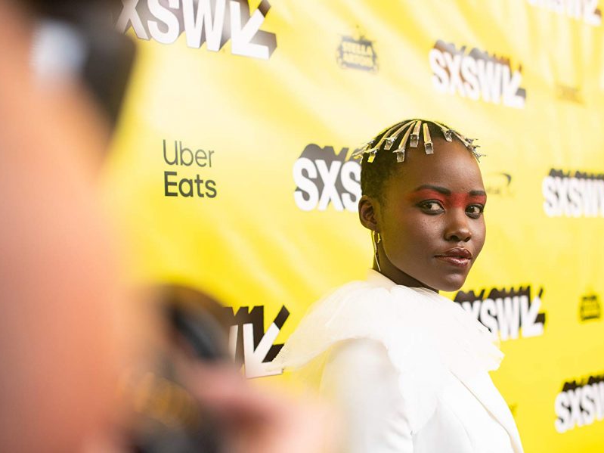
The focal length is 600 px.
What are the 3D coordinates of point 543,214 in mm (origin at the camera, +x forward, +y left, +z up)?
(1639, -662, 33)

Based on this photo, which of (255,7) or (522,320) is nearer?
(255,7)

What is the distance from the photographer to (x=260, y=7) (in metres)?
1.16

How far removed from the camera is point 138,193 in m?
0.97

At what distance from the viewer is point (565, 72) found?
5.63 ft

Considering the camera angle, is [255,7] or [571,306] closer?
[255,7]

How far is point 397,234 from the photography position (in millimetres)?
820

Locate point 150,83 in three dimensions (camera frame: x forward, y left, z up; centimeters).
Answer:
(103, 26, 24)

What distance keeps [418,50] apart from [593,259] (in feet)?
2.82

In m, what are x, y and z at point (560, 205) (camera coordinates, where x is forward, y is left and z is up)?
(1.68, -0.73, 0.06)

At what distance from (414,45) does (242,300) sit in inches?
28.6

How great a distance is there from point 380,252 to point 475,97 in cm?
80

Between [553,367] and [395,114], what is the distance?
33.7 inches

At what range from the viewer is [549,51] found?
1682mm

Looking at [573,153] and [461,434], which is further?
[573,153]

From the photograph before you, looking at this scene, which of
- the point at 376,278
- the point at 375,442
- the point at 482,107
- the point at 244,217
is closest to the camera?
the point at 375,442

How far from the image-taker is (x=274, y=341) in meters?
1.16

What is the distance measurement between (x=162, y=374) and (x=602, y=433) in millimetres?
1892

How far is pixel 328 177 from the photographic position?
4.09 feet

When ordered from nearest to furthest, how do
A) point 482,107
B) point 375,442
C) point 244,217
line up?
1. point 375,442
2. point 244,217
3. point 482,107

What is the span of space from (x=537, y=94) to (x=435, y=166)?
100 cm

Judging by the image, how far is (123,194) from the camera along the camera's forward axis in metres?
0.21

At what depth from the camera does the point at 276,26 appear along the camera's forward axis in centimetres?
118
